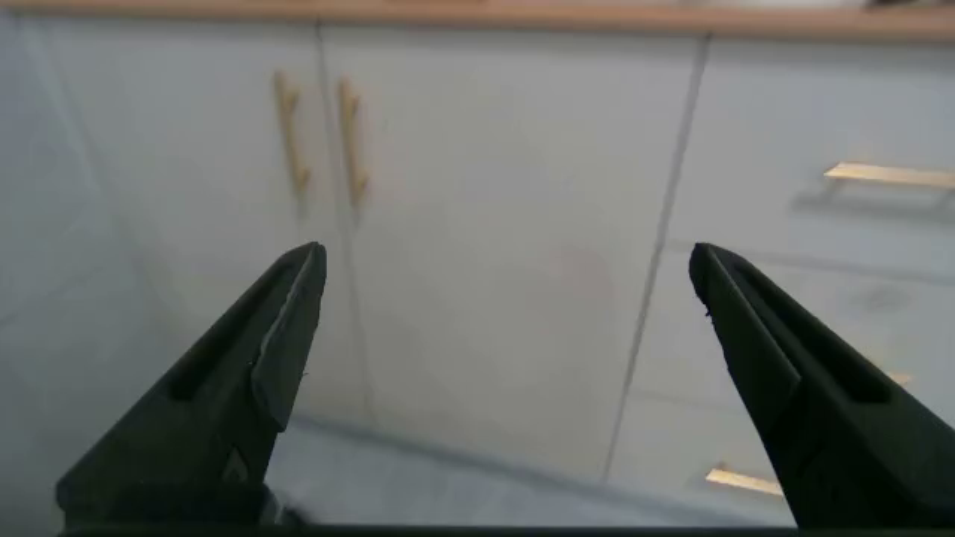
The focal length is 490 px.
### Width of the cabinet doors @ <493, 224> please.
I'd say 409 millimetres.

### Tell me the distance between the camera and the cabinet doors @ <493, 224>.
640 millimetres or so.

